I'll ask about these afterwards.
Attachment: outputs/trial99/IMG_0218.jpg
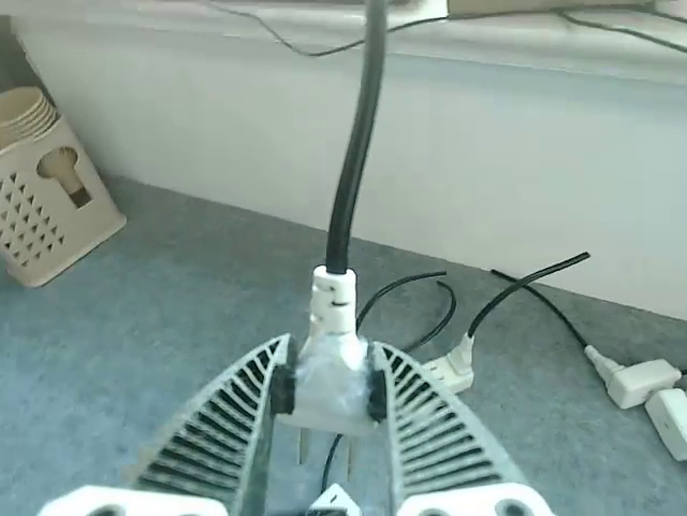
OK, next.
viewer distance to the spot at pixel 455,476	8 cm
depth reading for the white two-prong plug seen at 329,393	12 cm
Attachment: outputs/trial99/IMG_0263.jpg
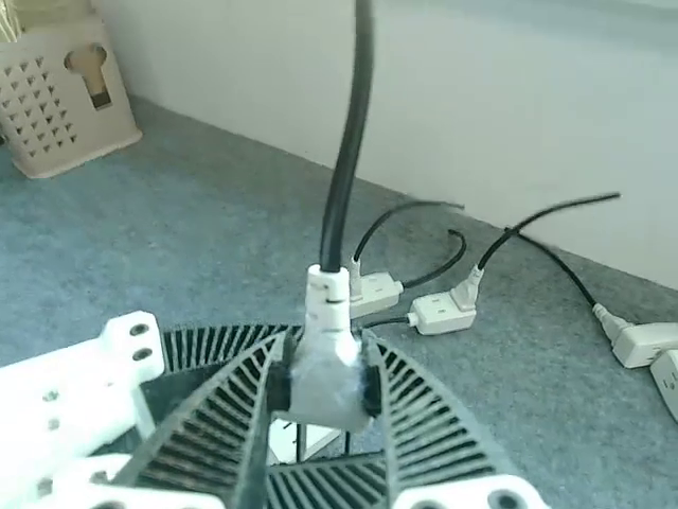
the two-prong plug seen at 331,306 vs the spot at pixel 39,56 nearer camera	The two-prong plug seen at 331,306
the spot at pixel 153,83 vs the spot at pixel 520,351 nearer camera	The spot at pixel 520,351
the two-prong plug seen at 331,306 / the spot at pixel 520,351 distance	30 cm
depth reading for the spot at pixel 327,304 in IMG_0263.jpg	12 cm
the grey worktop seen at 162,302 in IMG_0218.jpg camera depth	52 cm
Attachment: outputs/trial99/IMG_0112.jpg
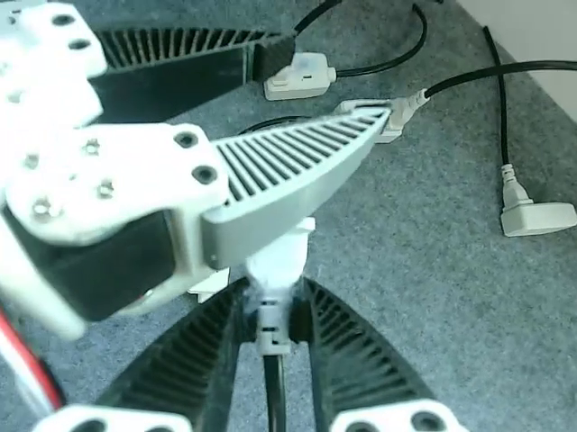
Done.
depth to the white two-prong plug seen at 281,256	13 cm
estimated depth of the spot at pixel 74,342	27 cm
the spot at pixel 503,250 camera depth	34 cm
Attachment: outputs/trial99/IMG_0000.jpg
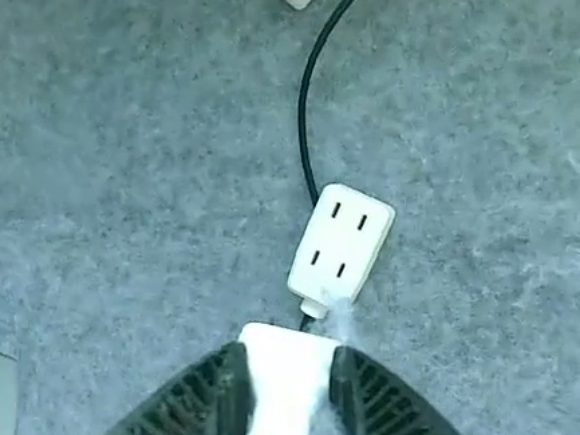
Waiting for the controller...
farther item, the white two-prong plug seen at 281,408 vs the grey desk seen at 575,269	The grey desk
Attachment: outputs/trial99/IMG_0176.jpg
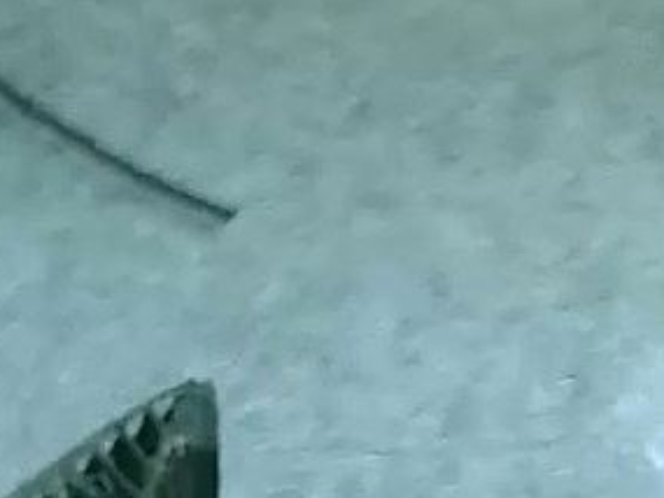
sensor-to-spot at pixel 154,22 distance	31 cm
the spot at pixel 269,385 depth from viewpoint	30 cm
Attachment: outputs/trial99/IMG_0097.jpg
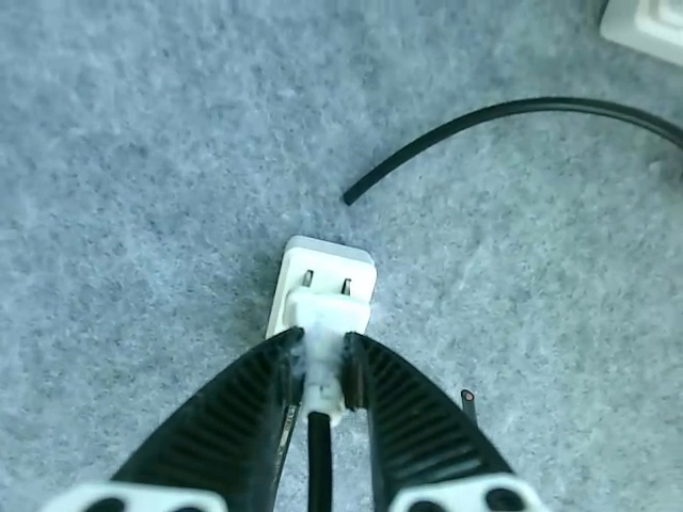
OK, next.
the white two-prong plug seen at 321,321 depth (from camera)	13 cm
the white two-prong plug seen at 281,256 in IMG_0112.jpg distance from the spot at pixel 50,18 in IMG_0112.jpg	9 cm
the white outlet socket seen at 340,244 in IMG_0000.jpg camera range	25 cm
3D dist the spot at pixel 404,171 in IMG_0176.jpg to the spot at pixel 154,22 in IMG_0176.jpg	9 cm
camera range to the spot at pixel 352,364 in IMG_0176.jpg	31 cm
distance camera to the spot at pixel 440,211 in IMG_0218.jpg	50 cm
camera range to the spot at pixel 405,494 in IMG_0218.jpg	8 cm
